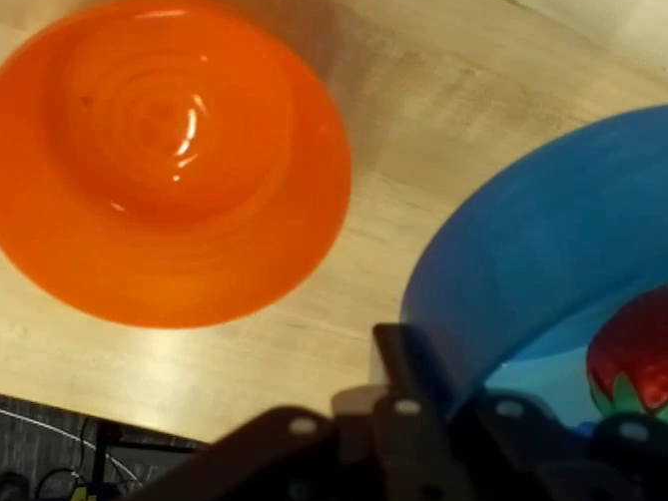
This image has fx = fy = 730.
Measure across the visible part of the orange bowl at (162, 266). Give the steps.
Actual span ≈ 11.7 cm
Edge pixels: (62, 301), (259, 27)
Span in the image = √((259 − 62)² + (301 − 27)²) = 337 px
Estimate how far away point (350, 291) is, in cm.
33.5
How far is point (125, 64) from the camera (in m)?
0.254
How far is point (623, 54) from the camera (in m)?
0.268
